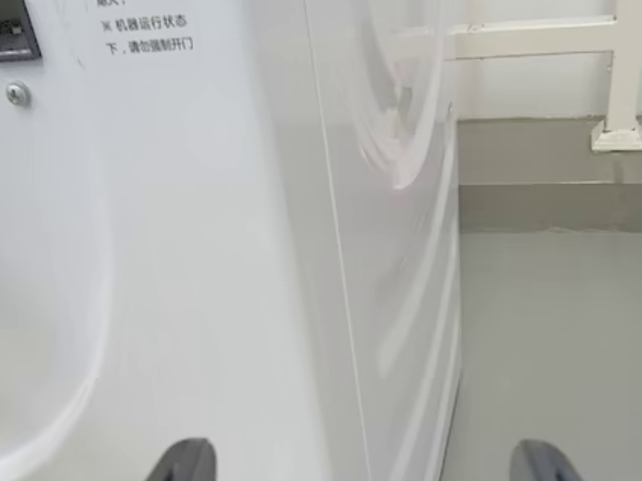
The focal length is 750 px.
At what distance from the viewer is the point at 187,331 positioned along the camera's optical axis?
0.285 m

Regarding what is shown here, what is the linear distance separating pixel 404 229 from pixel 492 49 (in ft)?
2.453

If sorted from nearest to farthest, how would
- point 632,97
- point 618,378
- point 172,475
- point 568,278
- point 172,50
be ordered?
1. point 172,475
2. point 172,50
3. point 618,378
4. point 568,278
5. point 632,97

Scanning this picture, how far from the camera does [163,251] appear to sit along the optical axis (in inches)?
10.64

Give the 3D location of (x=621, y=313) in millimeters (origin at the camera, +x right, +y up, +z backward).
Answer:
(348, -84, -863)

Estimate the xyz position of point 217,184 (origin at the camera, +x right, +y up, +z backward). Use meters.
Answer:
(-0.034, 0.017, -0.252)

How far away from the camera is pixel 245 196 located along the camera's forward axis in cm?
25.2

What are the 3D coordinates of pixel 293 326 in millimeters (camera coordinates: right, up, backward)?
(-11, -32, -272)

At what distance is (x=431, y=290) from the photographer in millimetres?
545

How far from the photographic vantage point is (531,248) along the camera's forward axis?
102.8 cm

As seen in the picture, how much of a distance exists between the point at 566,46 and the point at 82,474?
3.093ft

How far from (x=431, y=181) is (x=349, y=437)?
0.802ft

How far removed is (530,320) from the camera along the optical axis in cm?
87.0

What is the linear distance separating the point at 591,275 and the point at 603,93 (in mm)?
358

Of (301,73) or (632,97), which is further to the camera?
(632,97)

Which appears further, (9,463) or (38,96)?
(9,463)

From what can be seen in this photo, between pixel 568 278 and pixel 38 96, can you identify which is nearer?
pixel 38 96

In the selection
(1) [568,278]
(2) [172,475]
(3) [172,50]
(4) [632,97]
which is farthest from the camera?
(4) [632,97]

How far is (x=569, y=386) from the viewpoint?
2.465ft

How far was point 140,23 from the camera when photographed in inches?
9.21

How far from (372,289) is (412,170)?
0.117 m

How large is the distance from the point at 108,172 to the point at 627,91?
983 millimetres

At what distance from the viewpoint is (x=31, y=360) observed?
33.9 cm
